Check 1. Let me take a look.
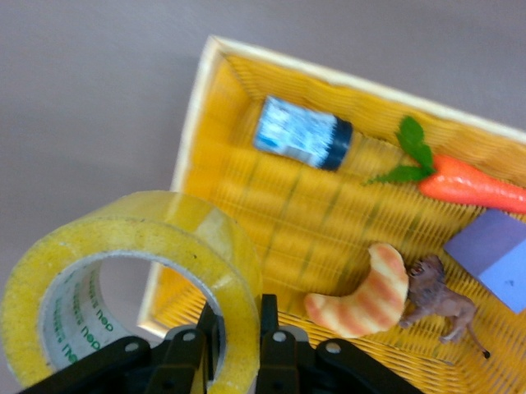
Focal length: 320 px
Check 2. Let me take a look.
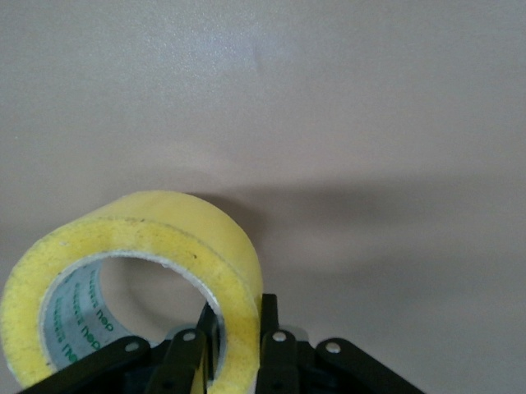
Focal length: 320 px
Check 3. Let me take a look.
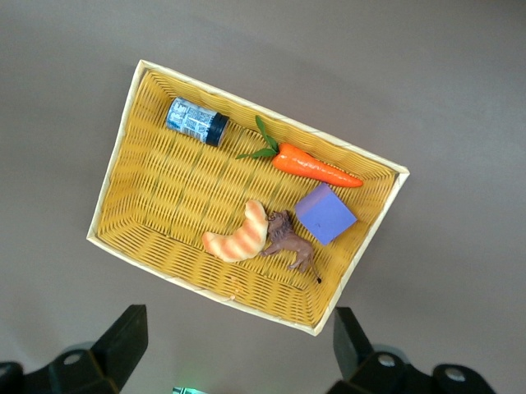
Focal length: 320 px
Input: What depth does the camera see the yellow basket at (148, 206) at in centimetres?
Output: 52.4
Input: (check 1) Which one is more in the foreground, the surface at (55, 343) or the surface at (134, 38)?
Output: surface at (55, 343)
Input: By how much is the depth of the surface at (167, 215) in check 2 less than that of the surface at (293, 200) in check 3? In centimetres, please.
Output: 37.9
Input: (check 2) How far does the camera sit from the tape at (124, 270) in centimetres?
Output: 21.5
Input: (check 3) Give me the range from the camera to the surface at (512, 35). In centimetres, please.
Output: 44.0
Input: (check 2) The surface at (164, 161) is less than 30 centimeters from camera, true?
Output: Yes.
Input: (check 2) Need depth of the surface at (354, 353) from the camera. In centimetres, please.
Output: 10.6
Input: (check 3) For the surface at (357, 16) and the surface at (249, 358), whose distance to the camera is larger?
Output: surface at (249, 358)
